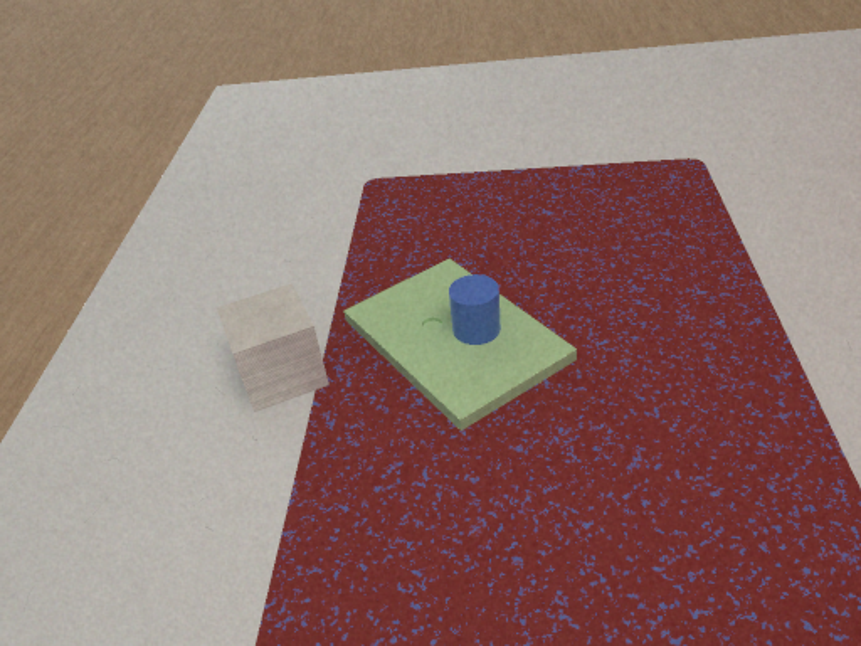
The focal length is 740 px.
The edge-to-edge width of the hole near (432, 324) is 1.5 cm.
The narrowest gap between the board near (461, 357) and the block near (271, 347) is 3.5 cm.
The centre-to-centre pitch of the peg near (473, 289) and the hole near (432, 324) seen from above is 3.4 cm.
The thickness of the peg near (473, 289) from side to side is 3.5 cm.
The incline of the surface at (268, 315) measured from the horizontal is 0 degrees.
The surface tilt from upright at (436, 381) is 89 degrees.
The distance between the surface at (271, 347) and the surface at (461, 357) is 13.1 cm.
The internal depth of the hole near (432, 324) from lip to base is 0.3 cm.
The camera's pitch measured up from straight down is 50 degrees.
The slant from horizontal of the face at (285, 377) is 90 degrees.
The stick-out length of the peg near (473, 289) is 3.6 cm.
